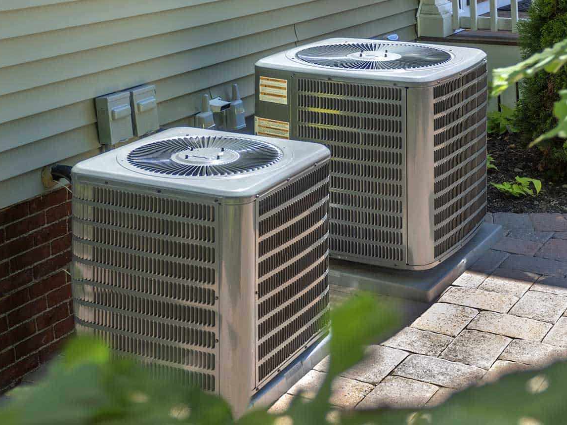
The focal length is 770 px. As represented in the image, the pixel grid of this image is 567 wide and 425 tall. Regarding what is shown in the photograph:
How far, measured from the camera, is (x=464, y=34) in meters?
6.97

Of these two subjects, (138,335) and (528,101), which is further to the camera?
(528,101)

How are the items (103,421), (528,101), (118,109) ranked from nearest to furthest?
(103,421), (118,109), (528,101)

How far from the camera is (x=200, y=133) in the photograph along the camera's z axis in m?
3.57

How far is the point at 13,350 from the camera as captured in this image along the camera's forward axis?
3.44m

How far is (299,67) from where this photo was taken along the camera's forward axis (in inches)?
160

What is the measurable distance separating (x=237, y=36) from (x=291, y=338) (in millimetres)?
2231

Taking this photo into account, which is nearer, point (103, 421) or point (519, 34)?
point (103, 421)

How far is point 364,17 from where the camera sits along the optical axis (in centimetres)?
600

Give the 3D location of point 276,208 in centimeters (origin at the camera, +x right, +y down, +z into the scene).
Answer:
(-3, -1, 289)

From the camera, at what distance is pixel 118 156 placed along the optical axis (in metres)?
3.14

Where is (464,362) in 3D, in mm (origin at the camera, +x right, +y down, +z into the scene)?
(834, 692, 3548)

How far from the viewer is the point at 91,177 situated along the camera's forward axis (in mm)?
2937

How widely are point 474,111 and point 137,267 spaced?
2.25 metres

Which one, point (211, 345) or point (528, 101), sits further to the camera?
point (528, 101)

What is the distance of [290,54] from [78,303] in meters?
1.99

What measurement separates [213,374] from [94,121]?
1.54 metres

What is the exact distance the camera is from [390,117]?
3.87 m

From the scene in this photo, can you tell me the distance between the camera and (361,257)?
4.20 meters

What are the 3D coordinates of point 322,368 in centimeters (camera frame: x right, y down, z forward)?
(3, 12, 57)

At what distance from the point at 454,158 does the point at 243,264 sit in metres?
1.83

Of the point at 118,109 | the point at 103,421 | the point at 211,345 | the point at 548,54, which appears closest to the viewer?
the point at 103,421

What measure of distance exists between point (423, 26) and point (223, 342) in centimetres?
478
